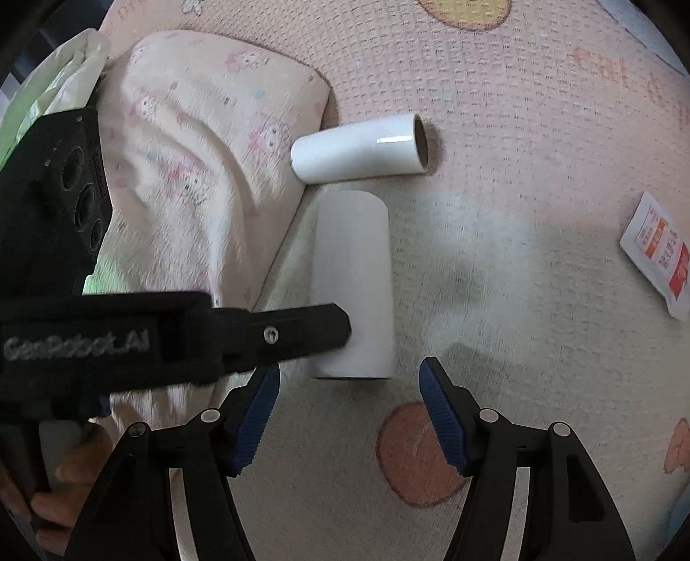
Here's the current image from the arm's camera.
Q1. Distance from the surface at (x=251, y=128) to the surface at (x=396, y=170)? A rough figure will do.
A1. approximately 12 cm

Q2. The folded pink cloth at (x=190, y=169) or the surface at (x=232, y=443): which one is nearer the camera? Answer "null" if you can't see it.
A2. the surface at (x=232, y=443)

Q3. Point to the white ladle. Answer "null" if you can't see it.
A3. null

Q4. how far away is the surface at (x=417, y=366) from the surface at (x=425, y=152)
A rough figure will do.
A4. approximately 14 cm

